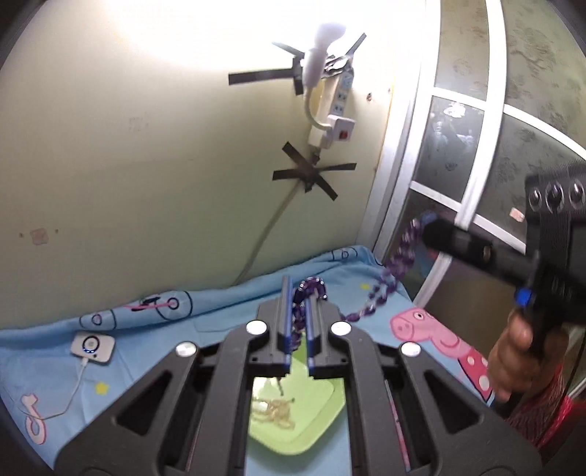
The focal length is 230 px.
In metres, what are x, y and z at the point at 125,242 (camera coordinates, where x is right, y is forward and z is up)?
(-0.255, 0.268, -0.016)

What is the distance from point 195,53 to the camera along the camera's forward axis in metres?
0.21

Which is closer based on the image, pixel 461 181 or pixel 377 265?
pixel 461 181

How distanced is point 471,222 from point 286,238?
44.0 centimetres

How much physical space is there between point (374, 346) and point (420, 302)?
595mm

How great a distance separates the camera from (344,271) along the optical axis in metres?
0.55

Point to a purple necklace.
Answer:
(381,293)

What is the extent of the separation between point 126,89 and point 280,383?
0.46m

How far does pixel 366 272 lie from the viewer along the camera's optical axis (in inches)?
22.11

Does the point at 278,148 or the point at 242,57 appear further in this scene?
the point at 278,148

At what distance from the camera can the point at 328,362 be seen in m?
0.07

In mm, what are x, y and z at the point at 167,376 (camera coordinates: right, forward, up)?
(-39, 51, -44)

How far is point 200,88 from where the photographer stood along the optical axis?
0.24m

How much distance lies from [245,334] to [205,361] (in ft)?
0.06

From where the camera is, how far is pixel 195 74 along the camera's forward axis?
0.735 feet

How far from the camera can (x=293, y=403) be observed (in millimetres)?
258

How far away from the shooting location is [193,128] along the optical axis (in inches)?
10.43

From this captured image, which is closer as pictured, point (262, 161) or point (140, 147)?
point (140, 147)
